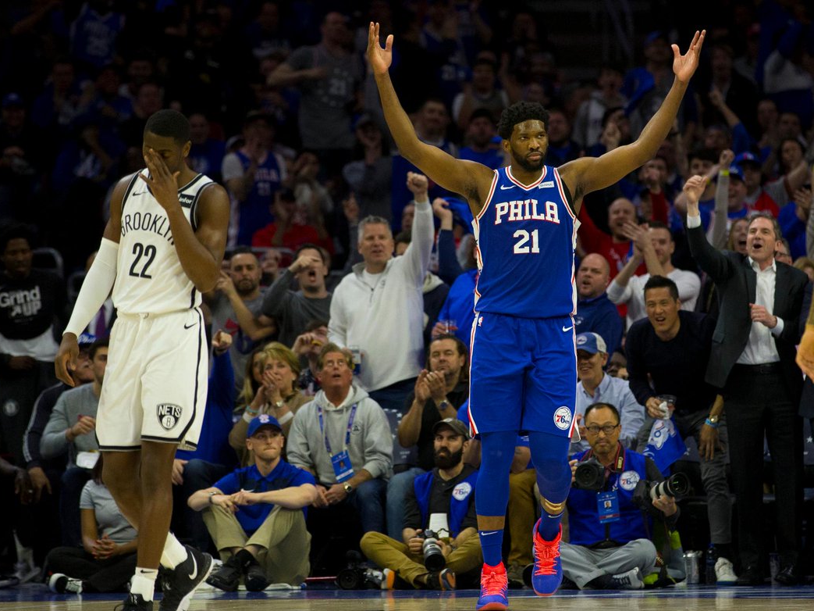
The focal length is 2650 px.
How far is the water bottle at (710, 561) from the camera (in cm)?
1889.1
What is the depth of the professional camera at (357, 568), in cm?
1878.1
